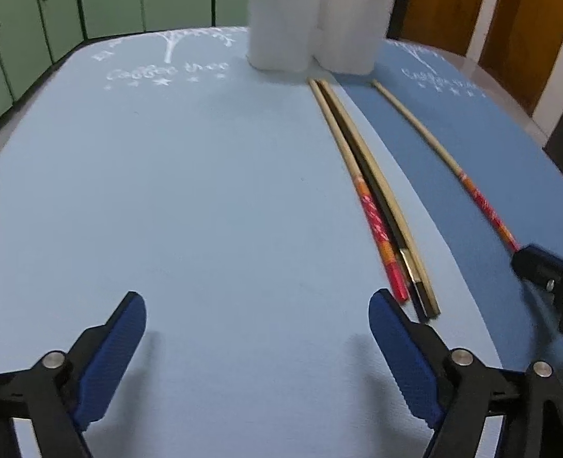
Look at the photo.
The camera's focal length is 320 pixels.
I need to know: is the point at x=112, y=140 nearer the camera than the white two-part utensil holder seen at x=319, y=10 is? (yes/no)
yes
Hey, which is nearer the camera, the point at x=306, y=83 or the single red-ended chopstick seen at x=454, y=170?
the single red-ended chopstick seen at x=454, y=170
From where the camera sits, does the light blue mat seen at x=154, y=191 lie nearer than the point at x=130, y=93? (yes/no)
yes
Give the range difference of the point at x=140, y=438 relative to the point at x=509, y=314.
about -51 millimeters
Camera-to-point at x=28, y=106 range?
about 1112 millimeters
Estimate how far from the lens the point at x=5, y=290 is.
about 123 millimeters
